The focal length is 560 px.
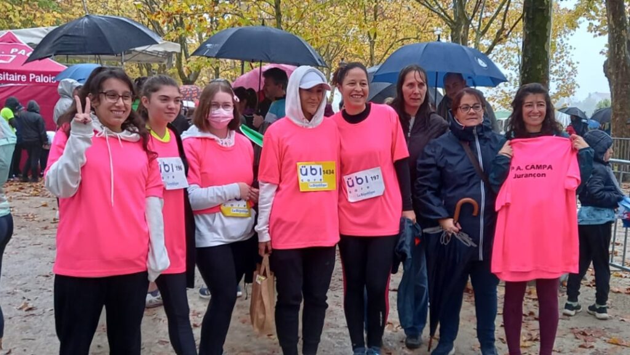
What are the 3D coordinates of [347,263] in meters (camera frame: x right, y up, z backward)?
(0.24, -0.61, -4.03)

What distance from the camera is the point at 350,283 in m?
4.09

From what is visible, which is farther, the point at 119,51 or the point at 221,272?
the point at 119,51

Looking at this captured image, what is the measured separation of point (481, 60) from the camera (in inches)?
230

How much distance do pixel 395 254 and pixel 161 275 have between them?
1596mm

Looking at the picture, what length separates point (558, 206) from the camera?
12.2ft

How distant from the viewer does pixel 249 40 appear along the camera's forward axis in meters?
6.05

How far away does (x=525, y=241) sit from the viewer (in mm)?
3734

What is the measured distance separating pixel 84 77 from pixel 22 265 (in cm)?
443

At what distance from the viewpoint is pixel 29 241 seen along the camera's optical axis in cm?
849

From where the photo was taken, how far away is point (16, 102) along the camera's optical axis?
551 inches

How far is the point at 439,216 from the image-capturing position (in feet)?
13.1

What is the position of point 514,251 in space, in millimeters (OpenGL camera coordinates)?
(1329, -489, -3750)

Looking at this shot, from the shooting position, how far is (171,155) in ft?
11.8

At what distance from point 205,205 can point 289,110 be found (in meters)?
0.86

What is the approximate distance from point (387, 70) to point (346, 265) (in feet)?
8.54

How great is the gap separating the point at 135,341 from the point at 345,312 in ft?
5.36

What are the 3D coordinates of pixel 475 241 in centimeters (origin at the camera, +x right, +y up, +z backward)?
(113, -45, -396)

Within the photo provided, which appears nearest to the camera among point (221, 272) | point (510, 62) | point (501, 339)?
point (221, 272)

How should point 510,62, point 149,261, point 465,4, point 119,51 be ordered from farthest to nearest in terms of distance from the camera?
point 510,62
point 465,4
point 119,51
point 149,261

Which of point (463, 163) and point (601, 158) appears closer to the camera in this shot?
point (463, 163)

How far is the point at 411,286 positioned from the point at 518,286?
38.7 inches

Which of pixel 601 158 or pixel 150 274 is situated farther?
pixel 601 158
